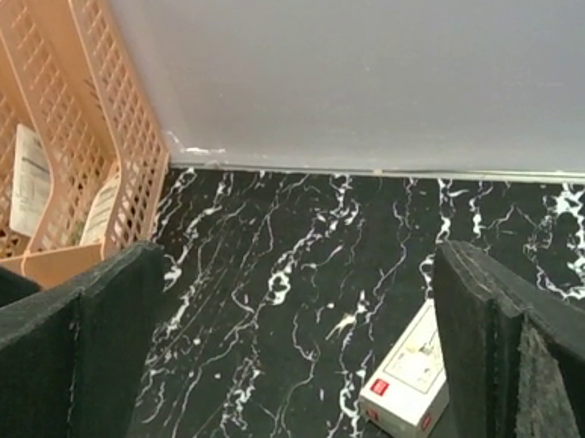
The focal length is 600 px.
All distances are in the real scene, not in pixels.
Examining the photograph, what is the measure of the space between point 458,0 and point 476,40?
0.05 metres

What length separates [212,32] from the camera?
0.69m

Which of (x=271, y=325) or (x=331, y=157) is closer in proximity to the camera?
(x=271, y=325)

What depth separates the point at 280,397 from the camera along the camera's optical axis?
21.01 inches

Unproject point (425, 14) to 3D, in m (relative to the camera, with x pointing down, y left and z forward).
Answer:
(-0.211, -0.137, 0.593)

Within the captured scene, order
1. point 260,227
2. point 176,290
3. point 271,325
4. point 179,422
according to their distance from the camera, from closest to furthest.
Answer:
1. point 179,422
2. point 271,325
3. point 176,290
4. point 260,227

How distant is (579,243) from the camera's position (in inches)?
22.68

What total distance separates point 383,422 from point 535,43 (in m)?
0.39

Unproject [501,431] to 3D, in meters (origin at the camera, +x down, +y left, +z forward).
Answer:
(0.037, -0.036, 0.103)

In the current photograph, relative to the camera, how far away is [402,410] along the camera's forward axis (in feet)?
1.52

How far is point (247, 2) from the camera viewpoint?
0.65 m

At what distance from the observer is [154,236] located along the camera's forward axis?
0.72 m

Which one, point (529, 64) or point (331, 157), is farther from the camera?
point (331, 157)

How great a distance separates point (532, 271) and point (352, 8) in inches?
12.81

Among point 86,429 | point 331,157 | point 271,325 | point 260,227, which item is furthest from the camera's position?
point 331,157

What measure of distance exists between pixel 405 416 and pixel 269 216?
312 millimetres

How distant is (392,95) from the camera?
67.1 centimetres

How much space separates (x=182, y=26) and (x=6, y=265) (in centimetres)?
32.4

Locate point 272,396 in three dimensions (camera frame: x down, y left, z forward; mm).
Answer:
(156, 17, 537)

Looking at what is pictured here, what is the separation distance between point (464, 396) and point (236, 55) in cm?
62.6

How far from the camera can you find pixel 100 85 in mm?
654

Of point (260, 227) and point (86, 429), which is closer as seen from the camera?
point (86, 429)

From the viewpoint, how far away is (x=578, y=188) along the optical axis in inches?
24.73
